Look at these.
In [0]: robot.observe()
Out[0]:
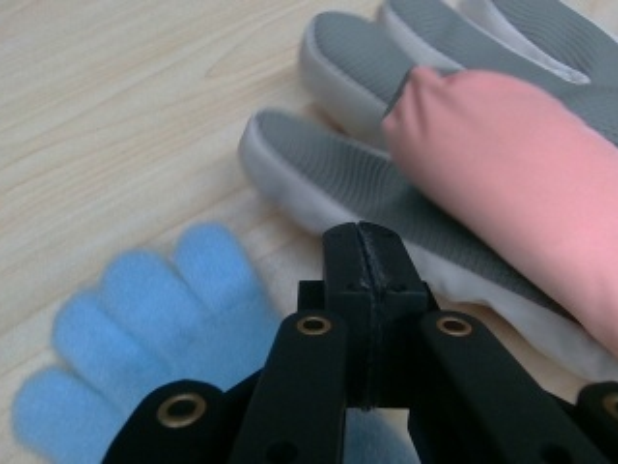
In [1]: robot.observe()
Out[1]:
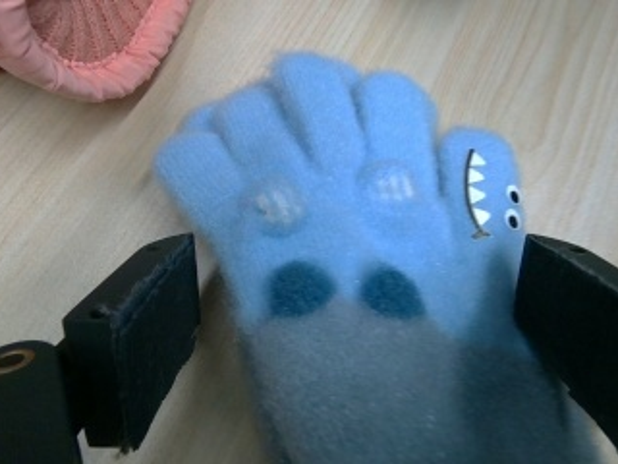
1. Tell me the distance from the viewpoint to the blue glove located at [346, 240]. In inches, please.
approx. 3.3 in
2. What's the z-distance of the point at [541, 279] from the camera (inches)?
approx. 3.2 in
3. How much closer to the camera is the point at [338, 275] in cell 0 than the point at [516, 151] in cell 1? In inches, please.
2.0 in
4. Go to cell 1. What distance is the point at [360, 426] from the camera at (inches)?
approx. 2.8 in
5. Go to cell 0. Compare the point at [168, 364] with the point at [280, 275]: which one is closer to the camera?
the point at [168, 364]
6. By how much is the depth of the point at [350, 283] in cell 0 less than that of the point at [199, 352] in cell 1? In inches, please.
1.0 in
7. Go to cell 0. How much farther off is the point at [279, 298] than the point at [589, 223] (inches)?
approx. 1.5 in
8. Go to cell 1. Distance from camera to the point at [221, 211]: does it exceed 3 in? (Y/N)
Y
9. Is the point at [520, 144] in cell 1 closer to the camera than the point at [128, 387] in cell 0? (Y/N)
N
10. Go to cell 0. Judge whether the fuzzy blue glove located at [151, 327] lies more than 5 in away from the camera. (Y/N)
N
